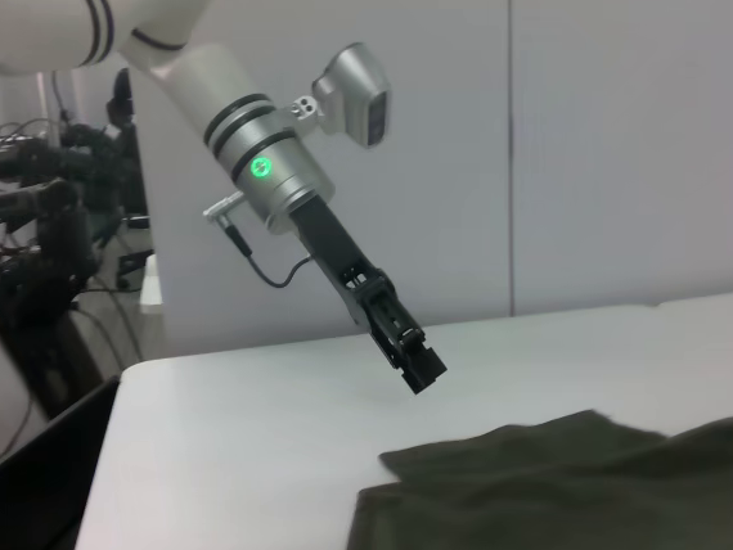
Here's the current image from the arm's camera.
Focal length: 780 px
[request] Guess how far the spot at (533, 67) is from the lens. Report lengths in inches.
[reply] 34 in
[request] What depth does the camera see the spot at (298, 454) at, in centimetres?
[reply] 61 cm
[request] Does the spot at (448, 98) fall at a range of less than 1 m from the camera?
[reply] yes
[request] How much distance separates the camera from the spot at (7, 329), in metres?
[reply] 1.67 m
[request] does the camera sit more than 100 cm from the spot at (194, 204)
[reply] no
